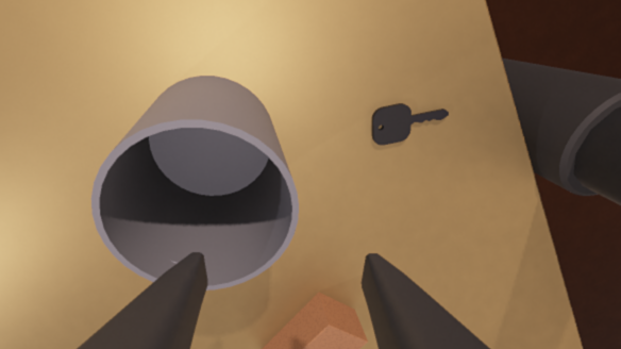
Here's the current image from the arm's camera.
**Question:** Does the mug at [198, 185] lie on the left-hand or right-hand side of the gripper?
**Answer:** Left

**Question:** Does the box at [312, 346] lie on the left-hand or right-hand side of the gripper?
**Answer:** Right

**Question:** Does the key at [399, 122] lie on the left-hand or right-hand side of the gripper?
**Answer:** Right

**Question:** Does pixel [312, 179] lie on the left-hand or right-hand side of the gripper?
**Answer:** Right

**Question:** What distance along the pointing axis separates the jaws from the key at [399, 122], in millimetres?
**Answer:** About 140 mm

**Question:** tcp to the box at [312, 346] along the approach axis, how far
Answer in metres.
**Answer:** About 0.092 m

